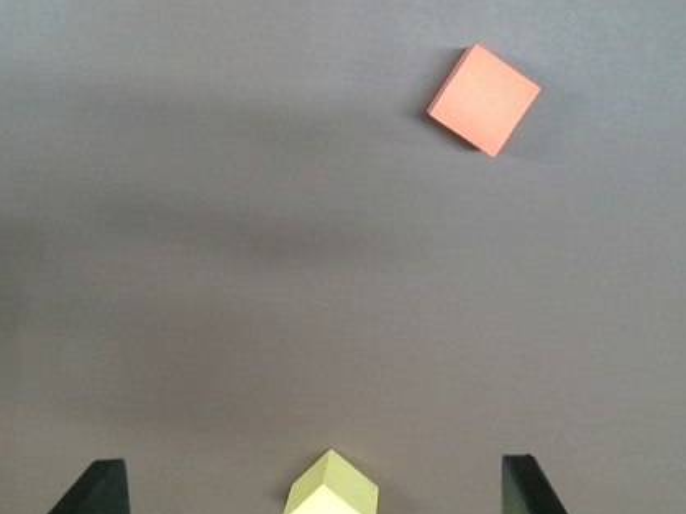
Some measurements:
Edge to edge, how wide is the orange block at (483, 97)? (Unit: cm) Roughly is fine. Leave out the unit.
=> 6
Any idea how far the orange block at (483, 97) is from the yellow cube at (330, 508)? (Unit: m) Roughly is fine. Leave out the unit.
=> 0.38
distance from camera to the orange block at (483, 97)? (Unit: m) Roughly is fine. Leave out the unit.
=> 0.47
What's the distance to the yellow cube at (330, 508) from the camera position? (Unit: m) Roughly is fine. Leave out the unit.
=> 0.57
